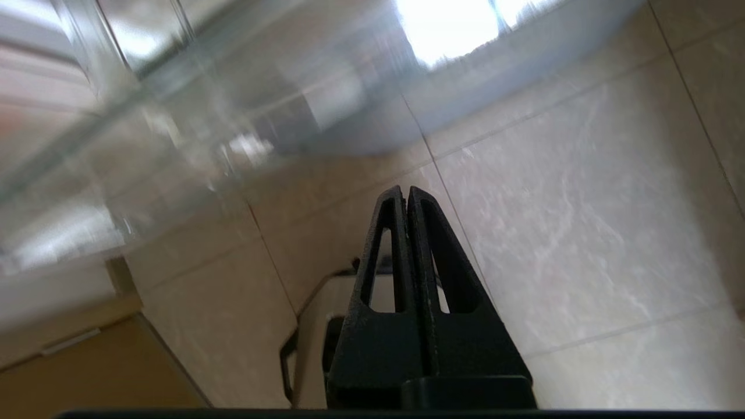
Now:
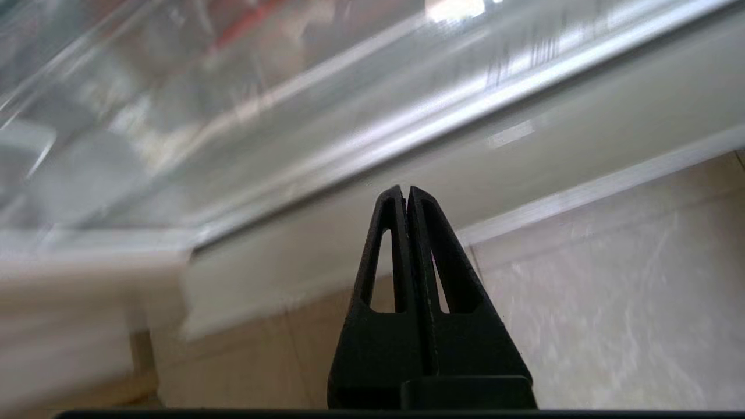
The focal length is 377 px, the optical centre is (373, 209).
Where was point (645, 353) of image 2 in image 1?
[578, 213]
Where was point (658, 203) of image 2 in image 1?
[591, 76]
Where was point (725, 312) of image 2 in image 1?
[643, 169]
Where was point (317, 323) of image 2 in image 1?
[287, 227]
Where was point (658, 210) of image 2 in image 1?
[591, 83]
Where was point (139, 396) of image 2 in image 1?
[126, 316]
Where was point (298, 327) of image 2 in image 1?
[270, 233]
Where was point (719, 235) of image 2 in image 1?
[641, 100]
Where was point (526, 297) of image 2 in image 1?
[476, 177]
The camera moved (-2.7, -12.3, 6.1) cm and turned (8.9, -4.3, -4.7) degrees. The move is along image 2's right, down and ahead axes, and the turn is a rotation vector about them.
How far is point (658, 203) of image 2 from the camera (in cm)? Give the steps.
In image 1: (591, 76)
Lens distortion: small
With the camera's turn undone = (591, 76) rotated by (-8.9, 4.3, 4.7) degrees = (629, 153)
Shift in y = 153 - 203 = -50 px
Pixels from centre = 153 - 209 = -56 px
Depth = (focal length * move down - pixels from centre * move ahead) / shift = (377 * (-12.3) - (-56) * 6.1) / (-50) = (-4637.1 - (-341.6)) / (-50) = -4295.5 / (-50) = 85.9 cm
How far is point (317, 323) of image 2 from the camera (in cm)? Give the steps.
In image 1: (287, 227)
Lens distortion: small
With the camera's turn undone = (287, 227) rotated by (-8.9, 4.3, 4.7) degrees = (311, 280)
Shift in y = 280 - 323 = -43 px
Pixels from centre = 280 - 209 = 71 px
Depth = (focal length * move down - pixels from centre * move ahead) / shift = (377 * (-12.3) - 71 * 6.1) / (-43) = (-4637.1 - 433.1) / (-43) = -5070.2 / (-43) = 117.9 cm
